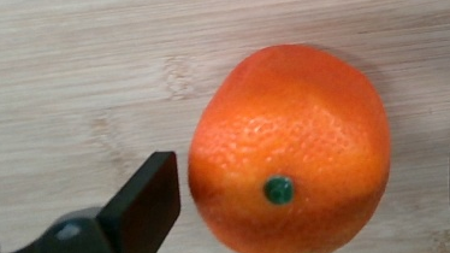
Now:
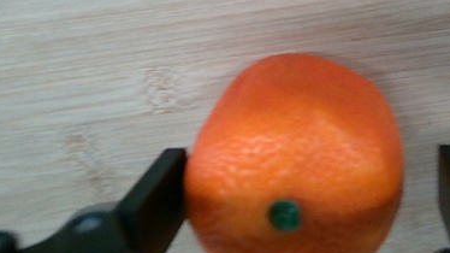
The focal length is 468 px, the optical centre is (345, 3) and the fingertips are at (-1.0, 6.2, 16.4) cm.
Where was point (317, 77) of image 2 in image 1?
[313, 66]
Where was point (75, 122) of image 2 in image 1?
[100, 106]
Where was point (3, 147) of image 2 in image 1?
[33, 129]
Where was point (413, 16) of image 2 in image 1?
[416, 11]
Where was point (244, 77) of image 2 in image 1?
[247, 64]
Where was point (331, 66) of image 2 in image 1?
[327, 57]
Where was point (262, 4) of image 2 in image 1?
out of view
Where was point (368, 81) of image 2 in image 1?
[362, 71]
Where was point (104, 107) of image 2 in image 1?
[126, 93]
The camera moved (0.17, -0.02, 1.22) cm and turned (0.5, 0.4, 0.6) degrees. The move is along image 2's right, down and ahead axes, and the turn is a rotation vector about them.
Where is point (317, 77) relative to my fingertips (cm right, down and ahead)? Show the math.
In image 1: (313, 66)
Lens distortion: small
Without the rotation = (313, 66) rotated by (-0.5, -0.4, -0.6) degrees = (310, 71)
Parallax in x = 310 − 317 = -7 px, too small to triangulate
Estimated depth ≈ 14.8 cm
Right of the camera = (x − centre x) × depth ÷ focal length = (317 − 345) × 14.8 ÷ 468 = -0.9 cm
Down from the camera = (y − centre y) × depth ÷ focal length = (77 − 3) × 14.8 ÷ 468 = 2.3 cm
From the fingertips = (right, down, depth) − fingertips = (-0.9, 2.3, 14.8) − (-1.0, 6.2, 16.4) = (0.1, -3.9, -1.6) cm
If I closed now, would that point be between the fingertips? no
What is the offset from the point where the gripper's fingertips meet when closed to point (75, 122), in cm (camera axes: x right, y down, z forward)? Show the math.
In image 1: (100, 106)
Lens distortion: small
Without the rotation = (100, 106) rotated by (-0.5, -0.4, -0.6) degrees = (96, 113)
Parallax in x = 96 − 75 = 21 px
Pixels from centre = 96 − 345 = -249 px
Depth = (focal length × move right − pixels from centre × move ahead) ÷ parallax = (468 × 0.17 − (-249) × 1.22) ÷ 21 = (79.56 − (-303.78)) ÷ 21 = 383.34 ÷ 21 = 18.3 cm
Right of the camera = (x − centre x) × depth ÷ focal length = (75 − 345) × 18.3 ÷ 468 = -10.6 cm
Down from the camera = (y − centre y) × depth ÷ focal length = (122 − 3) × 18.3 ÷ 468 = 4.7 cm
From the fingertips = (right, down, depth) − fingertips = (-10.6, 4.7, 18.3) − (-1.0, 6.2, 16.4) = (-9.6, -1.5, 1.9) cm
If I closed now, would that point be between the fingertips? no
